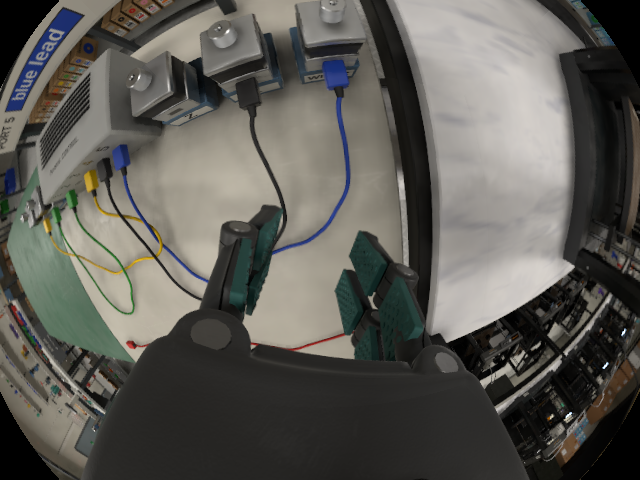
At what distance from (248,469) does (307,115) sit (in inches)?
8.93

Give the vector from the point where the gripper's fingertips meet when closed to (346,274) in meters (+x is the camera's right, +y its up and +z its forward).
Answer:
(0.023, -0.008, 0.014)

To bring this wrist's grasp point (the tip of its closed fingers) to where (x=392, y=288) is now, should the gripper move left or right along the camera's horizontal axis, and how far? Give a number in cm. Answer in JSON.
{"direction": "right", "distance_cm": 3.6}

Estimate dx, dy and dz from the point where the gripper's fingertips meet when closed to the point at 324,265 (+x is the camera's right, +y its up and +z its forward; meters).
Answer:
(0.011, -0.014, 0.117)

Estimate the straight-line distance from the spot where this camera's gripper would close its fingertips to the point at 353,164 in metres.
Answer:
0.13

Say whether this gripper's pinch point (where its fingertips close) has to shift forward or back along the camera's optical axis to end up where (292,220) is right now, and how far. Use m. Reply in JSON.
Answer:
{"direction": "forward", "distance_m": 0.095}

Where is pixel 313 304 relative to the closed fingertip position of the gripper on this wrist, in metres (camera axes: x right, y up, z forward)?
(-0.003, -0.067, 0.137)

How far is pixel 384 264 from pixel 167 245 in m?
0.26

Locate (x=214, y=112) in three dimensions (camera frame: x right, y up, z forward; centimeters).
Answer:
(-11.0, 13.2, 17.5)

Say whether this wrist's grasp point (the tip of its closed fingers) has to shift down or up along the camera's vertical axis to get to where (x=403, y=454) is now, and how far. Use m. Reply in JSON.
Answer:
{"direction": "down", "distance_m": 0.017}

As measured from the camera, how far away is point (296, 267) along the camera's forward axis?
0.24 meters

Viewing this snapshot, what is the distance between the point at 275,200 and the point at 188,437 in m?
0.21

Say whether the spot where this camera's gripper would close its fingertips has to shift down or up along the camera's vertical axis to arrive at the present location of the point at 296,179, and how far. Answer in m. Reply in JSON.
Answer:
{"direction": "up", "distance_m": 0.076}

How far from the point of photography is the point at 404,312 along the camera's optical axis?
2.68 inches

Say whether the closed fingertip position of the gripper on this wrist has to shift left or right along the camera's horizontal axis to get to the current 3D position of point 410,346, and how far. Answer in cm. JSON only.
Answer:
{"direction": "right", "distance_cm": 3.3}

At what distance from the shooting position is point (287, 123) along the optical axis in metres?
0.19

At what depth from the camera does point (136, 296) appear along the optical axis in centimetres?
25.6

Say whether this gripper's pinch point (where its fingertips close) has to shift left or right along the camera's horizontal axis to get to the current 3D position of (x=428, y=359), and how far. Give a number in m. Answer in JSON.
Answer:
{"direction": "right", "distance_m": 0.033}

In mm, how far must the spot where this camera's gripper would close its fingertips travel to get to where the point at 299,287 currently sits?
135

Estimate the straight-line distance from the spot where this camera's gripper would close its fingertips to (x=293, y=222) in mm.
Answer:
104
